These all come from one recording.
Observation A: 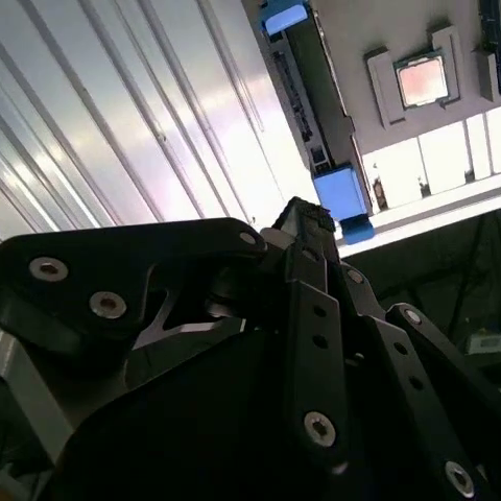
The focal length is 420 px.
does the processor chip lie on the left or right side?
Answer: right
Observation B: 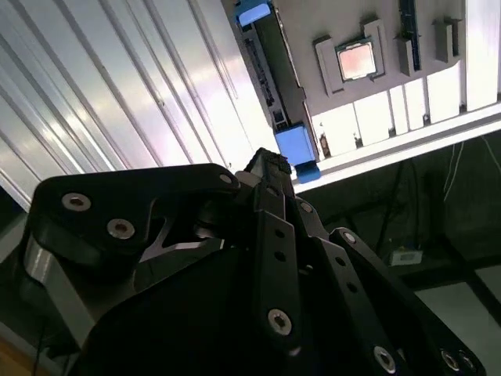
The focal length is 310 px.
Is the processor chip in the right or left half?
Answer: right
